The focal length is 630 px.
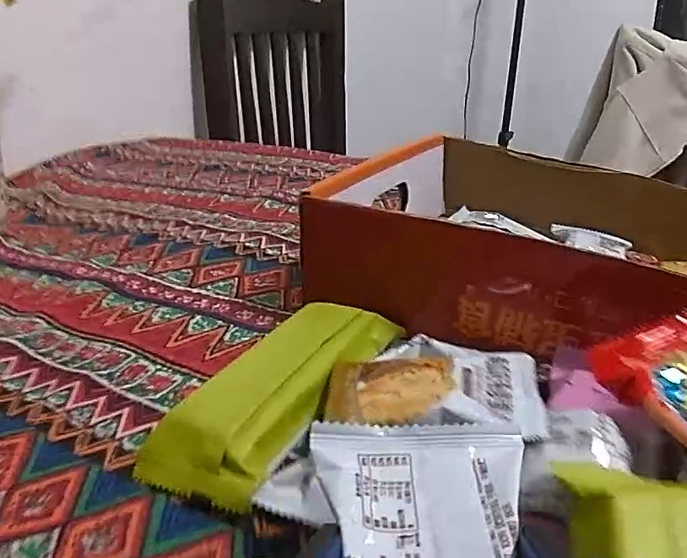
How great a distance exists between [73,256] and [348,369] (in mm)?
277

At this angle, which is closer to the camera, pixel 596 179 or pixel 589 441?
pixel 589 441

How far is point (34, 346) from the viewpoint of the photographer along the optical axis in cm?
31.3

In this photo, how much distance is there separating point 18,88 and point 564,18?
1485mm

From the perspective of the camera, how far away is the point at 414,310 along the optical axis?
30.9cm

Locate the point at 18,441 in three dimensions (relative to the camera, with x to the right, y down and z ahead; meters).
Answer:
(-0.142, 0.062, 0.237)

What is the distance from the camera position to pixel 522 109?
1.740 meters

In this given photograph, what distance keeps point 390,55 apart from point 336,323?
48.86 inches

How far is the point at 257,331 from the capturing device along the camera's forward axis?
0.330 metres

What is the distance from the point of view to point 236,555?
7.42 inches

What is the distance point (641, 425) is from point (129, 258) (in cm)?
35.5

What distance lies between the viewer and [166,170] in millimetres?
659

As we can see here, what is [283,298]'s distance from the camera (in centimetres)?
36.6

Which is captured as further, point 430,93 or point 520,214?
point 430,93

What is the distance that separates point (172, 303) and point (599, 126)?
3.407 feet

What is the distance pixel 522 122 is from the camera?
175.4cm

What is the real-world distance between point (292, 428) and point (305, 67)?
1.000 meters

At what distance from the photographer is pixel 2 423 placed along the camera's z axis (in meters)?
0.249

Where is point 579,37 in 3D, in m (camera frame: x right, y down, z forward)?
(0.646, -0.727, 1.636)

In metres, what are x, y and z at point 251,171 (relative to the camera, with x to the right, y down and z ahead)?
(-0.098, -0.114, 0.652)

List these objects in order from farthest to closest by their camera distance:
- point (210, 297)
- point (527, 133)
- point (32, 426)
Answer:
1. point (527, 133)
2. point (210, 297)
3. point (32, 426)

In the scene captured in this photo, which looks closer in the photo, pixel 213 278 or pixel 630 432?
pixel 630 432

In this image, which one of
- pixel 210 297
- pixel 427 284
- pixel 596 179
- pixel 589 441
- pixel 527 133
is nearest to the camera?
pixel 589 441
